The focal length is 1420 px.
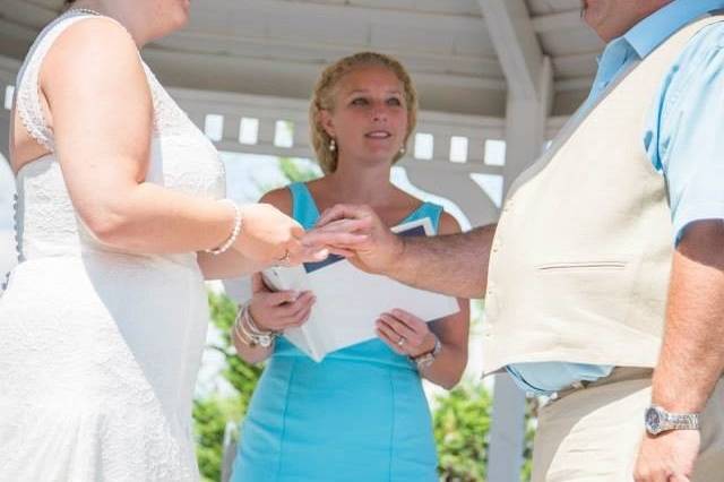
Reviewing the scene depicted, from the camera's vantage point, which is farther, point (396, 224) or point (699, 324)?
point (396, 224)

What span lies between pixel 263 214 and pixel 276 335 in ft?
4.84

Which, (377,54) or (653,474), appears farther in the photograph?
(377,54)

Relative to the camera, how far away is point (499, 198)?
239 inches

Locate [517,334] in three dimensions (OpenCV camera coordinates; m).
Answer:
(0.30, 0.18, 2.75)

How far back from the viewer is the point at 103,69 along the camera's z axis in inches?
101

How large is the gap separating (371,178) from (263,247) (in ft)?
5.51

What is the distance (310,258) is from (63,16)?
80 cm

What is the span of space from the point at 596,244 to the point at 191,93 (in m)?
3.47

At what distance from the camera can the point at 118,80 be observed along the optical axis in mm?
2566

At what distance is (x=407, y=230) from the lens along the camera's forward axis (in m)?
4.05

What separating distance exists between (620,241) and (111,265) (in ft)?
3.10

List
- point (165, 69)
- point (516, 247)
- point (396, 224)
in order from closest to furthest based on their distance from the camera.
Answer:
point (516, 247)
point (396, 224)
point (165, 69)

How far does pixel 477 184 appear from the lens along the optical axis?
231 inches

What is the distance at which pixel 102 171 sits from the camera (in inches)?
98.2

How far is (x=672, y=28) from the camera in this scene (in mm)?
2787

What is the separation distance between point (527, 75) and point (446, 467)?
16.4 metres

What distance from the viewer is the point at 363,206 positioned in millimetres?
3500

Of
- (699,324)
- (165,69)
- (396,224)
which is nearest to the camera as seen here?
(699,324)

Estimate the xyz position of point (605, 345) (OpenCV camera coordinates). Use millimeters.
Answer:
(446, 192, 2605)

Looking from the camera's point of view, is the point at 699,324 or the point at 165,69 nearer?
the point at 699,324

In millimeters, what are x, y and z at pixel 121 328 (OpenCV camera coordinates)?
(-441, 161, 2613)

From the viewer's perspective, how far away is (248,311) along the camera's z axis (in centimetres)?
421
